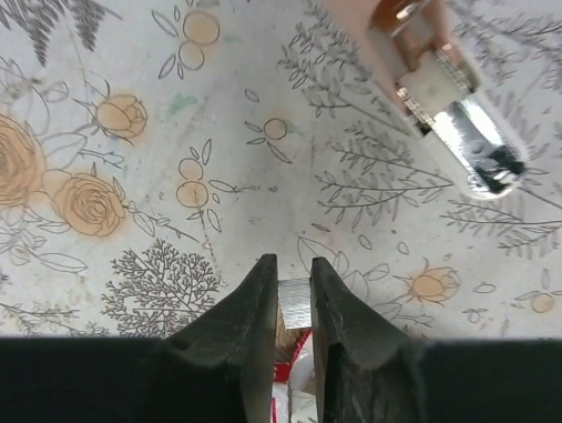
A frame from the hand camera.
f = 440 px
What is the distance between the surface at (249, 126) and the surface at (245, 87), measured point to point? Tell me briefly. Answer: roughly 1.4 cm
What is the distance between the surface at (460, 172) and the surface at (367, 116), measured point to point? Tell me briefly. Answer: roughly 3.9 cm
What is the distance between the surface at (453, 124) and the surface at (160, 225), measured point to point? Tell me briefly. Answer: roughly 11.8 cm
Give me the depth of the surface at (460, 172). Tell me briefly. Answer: It's about 15.2 cm away.
